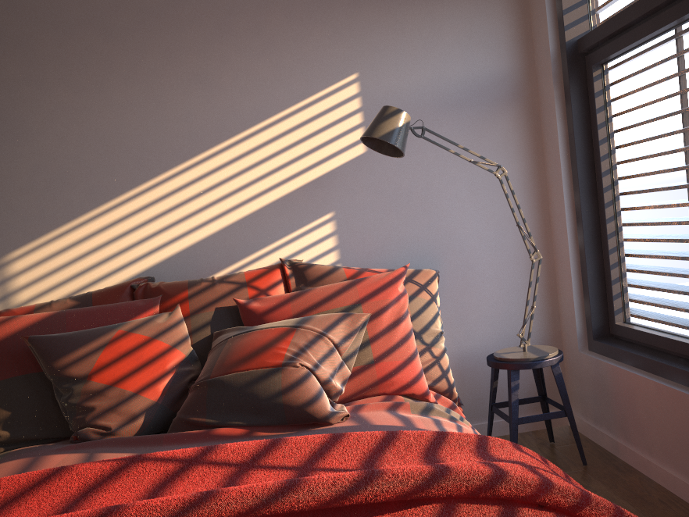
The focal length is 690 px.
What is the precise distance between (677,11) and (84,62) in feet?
8.15

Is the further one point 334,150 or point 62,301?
point 334,150

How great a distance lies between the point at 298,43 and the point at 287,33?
0.07 metres

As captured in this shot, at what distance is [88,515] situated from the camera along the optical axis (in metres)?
1.34

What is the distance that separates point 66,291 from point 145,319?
0.70 meters

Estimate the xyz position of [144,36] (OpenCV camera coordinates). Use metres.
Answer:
(-0.93, -1.03, 3.25)

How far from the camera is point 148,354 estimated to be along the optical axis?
257 cm

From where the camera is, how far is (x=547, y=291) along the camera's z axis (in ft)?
11.4

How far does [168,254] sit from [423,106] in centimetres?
142

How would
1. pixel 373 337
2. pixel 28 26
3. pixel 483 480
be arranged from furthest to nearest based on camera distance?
pixel 28 26 > pixel 373 337 > pixel 483 480

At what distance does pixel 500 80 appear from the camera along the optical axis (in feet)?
11.2

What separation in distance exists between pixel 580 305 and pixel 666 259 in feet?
1.94

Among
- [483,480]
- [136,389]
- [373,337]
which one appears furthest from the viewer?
[373,337]

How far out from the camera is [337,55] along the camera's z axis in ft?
10.9

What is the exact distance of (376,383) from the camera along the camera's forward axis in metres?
2.54

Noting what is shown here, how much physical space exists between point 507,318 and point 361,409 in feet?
4.42

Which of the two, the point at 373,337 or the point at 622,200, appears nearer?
the point at 373,337

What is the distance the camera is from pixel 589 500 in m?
1.43

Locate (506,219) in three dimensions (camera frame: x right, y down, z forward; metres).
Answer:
(0.81, -0.19, 3.44)

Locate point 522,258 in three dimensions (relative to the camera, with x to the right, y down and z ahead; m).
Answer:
(0.89, 0.00, 3.46)

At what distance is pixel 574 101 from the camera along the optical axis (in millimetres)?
3197

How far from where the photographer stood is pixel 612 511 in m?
1.43

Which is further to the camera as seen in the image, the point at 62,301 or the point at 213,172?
the point at 213,172
